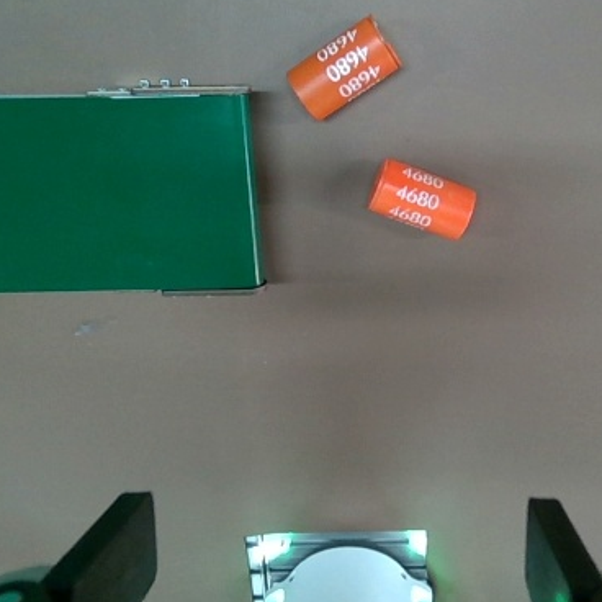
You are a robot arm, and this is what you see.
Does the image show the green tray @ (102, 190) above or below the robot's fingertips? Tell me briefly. The green tray @ (102, 190) appears above the robot's fingertips in the image.
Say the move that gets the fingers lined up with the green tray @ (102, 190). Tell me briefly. I'd say 20.2 cm left and 9.2 cm up.
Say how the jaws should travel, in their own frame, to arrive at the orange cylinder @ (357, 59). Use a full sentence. It's 0.9 cm left, 19.0 cm up and 33.6 cm forward in the gripper's frame.
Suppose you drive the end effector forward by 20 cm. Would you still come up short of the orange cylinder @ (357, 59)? yes
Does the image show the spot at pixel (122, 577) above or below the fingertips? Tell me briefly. The spot at pixel (122, 577) appears below the fingertips in the image.
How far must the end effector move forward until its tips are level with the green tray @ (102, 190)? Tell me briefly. Around 32.5 cm to go.
